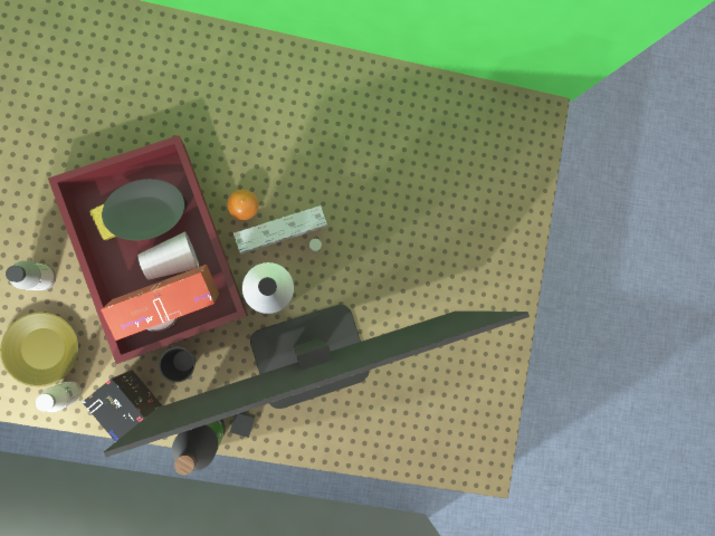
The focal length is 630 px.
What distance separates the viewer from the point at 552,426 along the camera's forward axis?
6.734 feet

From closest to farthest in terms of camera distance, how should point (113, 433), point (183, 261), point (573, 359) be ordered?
point (113, 433) < point (183, 261) < point (573, 359)

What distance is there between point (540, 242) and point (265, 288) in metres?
0.681

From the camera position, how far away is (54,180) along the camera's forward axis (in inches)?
47.78

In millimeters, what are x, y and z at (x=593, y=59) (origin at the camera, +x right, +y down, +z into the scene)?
(460, -406, 1233)

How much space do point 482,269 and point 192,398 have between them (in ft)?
2.161

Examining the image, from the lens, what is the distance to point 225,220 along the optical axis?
1.323m

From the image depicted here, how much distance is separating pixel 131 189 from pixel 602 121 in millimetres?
1587

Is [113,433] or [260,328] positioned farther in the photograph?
[260,328]

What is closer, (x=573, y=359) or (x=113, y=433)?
(x=113, y=433)

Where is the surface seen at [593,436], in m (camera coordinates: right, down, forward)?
(0.771, 0.549, 2.067)

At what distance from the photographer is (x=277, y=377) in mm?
1057

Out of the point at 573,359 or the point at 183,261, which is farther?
the point at 573,359

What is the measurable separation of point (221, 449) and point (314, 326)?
0.312m

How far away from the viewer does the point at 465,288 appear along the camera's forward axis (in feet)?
4.516

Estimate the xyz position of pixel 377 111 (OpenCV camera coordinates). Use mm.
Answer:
(42, -341, 1377)

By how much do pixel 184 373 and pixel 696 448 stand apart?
1.741 m

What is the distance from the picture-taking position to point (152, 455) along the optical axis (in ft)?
6.220

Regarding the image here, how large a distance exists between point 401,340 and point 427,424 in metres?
0.377

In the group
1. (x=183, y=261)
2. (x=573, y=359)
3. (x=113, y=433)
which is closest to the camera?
(x=113, y=433)

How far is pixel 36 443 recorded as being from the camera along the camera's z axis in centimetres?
185.8

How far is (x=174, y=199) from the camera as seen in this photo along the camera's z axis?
4.127 ft

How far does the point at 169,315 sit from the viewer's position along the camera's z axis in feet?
3.880
